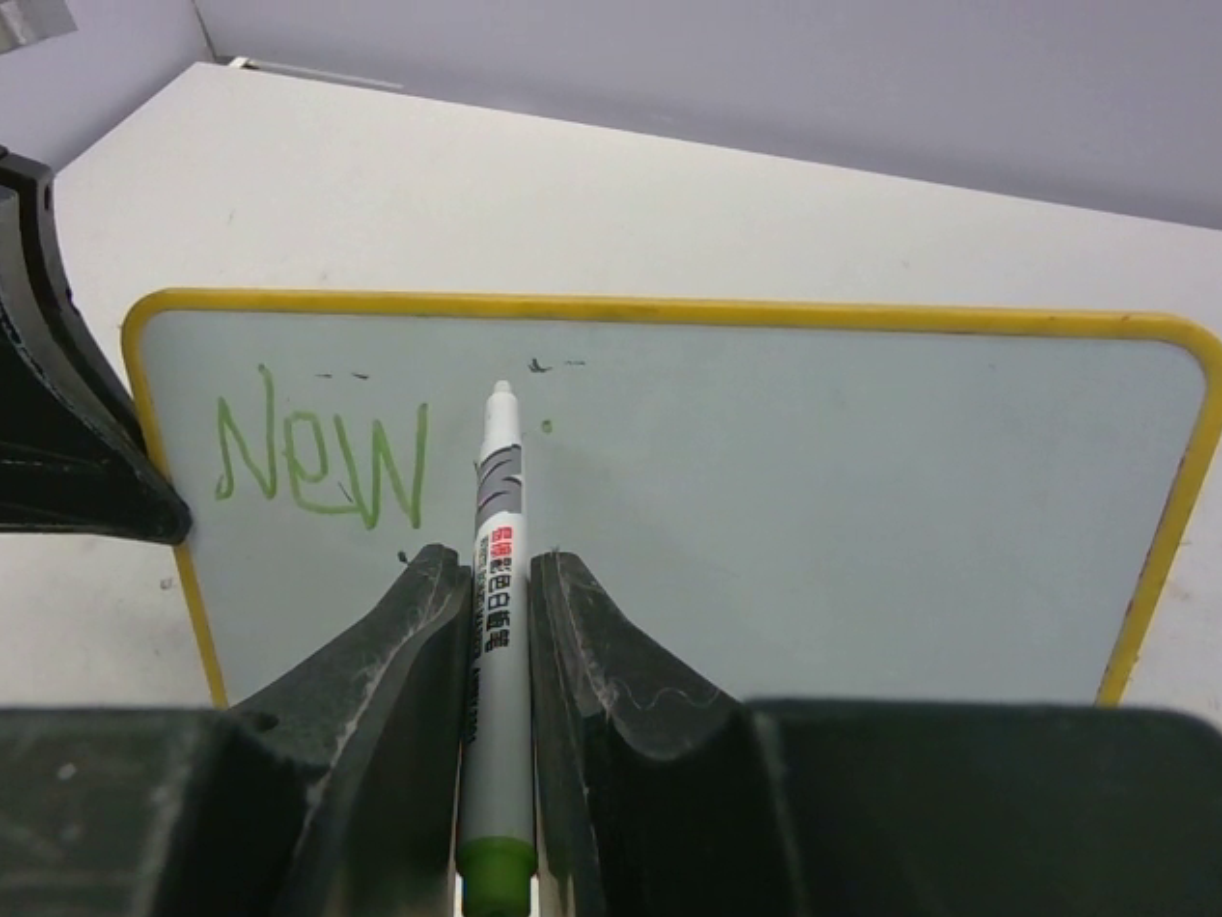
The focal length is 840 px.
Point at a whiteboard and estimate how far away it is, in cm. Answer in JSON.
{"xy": [865, 493], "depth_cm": 23.4}
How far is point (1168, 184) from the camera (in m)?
0.520
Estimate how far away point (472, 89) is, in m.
0.721
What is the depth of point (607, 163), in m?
0.629
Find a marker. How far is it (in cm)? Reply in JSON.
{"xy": [495, 858], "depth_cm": 9.2}
